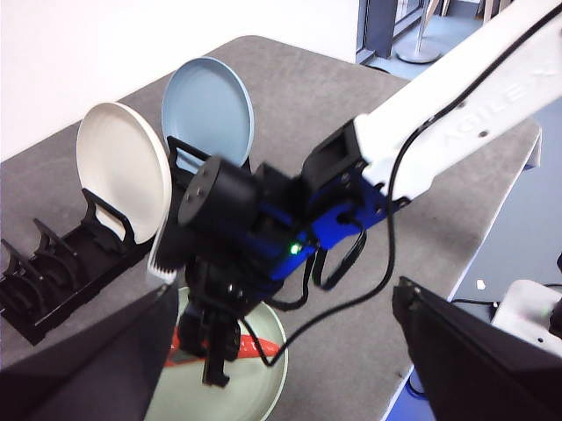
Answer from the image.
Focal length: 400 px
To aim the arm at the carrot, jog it 4.3cm to the left and 23.7cm down.
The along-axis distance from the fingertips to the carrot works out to 26.1cm.
